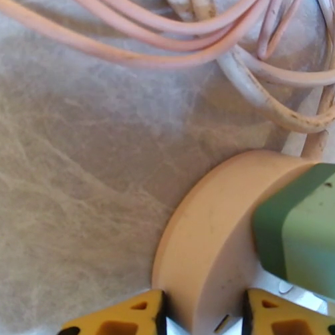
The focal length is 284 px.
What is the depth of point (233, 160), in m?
0.107
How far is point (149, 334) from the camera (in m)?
0.062
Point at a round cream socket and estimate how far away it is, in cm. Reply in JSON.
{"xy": [211, 236], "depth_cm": 8.3}
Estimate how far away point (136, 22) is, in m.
0.075
